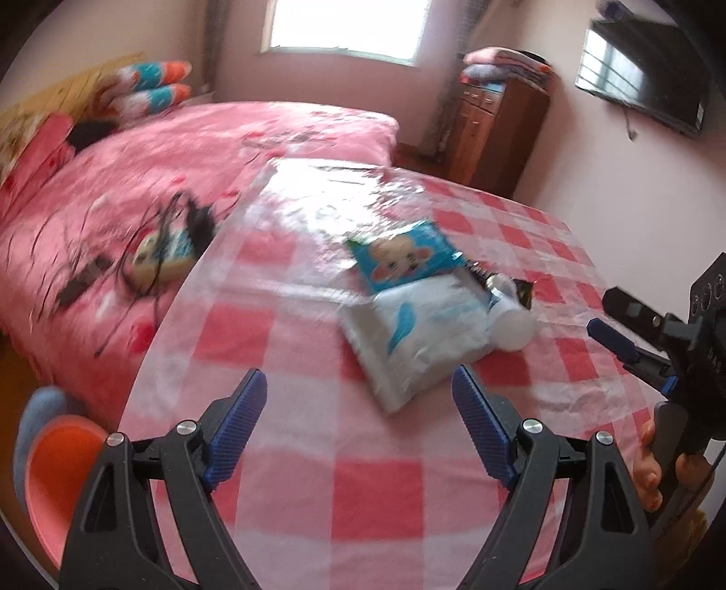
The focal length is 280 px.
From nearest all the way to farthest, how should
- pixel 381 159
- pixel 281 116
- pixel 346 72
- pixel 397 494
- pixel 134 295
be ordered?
pixel 397 494, pixel 134 295, pixel 381 159, pixel 281 116, pixel 346 72

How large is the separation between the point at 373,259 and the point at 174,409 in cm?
20.8

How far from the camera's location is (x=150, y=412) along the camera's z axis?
0.466 feet

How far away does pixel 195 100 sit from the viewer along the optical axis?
1.642 metres

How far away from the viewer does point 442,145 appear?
2.155m

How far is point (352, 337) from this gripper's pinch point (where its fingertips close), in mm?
73

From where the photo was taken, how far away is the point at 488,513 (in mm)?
128

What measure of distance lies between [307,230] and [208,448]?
268 millimetres

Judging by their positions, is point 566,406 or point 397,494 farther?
point 566,406

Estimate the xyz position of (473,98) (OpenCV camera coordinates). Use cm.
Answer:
(78.9, -136.8, 144.8)

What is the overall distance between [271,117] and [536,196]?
4.586ft

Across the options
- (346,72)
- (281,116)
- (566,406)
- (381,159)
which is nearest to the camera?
(566,406)

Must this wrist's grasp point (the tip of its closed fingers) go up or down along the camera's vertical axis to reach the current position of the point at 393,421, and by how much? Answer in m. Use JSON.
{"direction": "down", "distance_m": 0.049}

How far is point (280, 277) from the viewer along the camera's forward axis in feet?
0.813

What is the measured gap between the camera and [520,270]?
0.319m

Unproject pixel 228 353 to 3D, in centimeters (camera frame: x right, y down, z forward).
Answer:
(-9.7, 4.2, 18.8)

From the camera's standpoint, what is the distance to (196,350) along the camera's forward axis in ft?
0.602

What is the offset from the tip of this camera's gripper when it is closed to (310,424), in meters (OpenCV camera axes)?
(-0.031, 0.047, 0.033)

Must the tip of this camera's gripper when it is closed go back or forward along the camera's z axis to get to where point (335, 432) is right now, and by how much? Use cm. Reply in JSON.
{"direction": "forward", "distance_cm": 3.2}

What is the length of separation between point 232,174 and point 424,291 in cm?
58.5

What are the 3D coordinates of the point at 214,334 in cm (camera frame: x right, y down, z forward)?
(-11.3, 3.0, 19.6)

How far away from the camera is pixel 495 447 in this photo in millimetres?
69

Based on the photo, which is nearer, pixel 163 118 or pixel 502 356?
pixel 502 356

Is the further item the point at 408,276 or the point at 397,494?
the point at 408,276

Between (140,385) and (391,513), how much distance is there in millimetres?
195

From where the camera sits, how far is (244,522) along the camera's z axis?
0.112 m

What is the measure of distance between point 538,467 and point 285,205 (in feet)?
1.161
